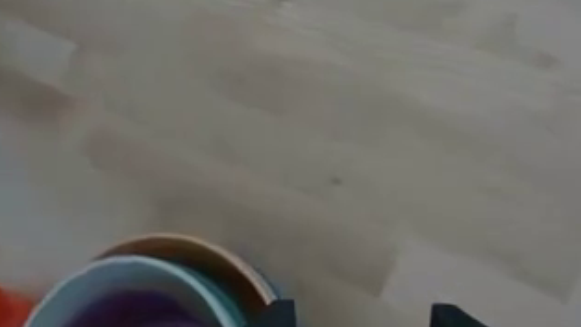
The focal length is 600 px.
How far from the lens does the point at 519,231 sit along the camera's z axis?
13.97 inches

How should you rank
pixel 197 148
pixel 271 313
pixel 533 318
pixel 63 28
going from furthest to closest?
pixel 63 28 > pixel 197 148 > pixel 533 318 > pixel 271 313

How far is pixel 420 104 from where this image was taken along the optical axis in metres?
0.401

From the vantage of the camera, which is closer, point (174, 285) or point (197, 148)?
point (174, 285)

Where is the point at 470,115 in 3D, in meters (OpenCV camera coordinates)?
(0.115, -0.030, 0.388)

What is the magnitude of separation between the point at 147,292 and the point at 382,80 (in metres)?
0.210

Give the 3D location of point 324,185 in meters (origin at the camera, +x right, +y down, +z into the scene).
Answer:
(0.023, 0.016, 0.406)

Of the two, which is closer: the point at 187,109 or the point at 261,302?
the point at 261,302

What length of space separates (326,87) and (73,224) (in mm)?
222

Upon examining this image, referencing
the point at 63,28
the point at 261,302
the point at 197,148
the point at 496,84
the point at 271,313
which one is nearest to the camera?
the point at 271,313

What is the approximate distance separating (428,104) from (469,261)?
107 millimetres

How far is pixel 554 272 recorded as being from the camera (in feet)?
1.119

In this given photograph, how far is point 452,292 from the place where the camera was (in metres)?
0.357

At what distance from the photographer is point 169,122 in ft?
1.525

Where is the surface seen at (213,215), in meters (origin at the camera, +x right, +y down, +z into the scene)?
(-0.055, 0.037, 0.427)

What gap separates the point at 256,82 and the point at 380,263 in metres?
0.164

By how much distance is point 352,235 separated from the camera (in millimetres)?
389

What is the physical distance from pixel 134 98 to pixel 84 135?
0.170 ft

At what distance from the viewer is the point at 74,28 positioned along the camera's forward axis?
0.527 m

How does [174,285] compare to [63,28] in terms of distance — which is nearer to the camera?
[174,285]

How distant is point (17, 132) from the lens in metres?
0.514

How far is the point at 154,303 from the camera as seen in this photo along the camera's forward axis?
33.7 cm

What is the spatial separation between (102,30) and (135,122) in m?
0.095
